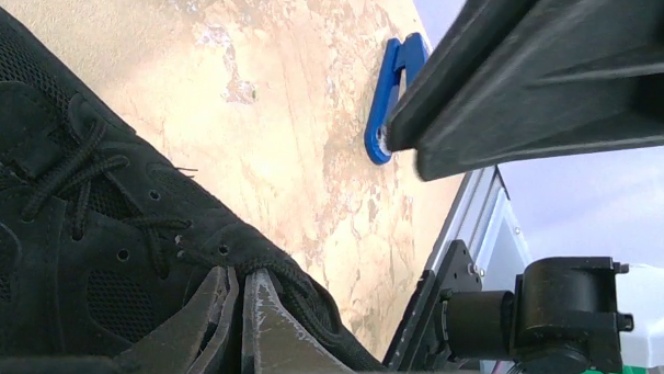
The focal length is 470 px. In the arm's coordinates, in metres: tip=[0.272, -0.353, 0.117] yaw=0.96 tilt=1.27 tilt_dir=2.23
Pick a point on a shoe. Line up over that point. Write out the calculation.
Shoe: at (6, 233)
Spot straight below the gripper: (90, 301)
Error right in the image ≈ -0.061 m
Error up in the image ≈ 0.010 m
Image right, in the arm's axes = (cos(yaw), sin(yaw)) = (cos(0.96), sin(0.96)) = (0.574, 0.819)
Image up, in the arm's axes = (-sin(yaw), cos(yaw)) = (-0.819, 0.574)
Move = error right * image right + error up * image up = -0.061 * (0.574, 0.819) + 0.010 * (-0.819, 0.574) = (-0.043, -0.044) m
Goal = tip + move = (0.272, -0.353) + (-0.043, -0.044) = (0.229, -0.397) m
Length of the move = sqrt((-0.043)^2 + (-0.044)^2) = 0.062 m
Lined up before moving (within 0.02 m)? 0.062 >= 0.02, so no
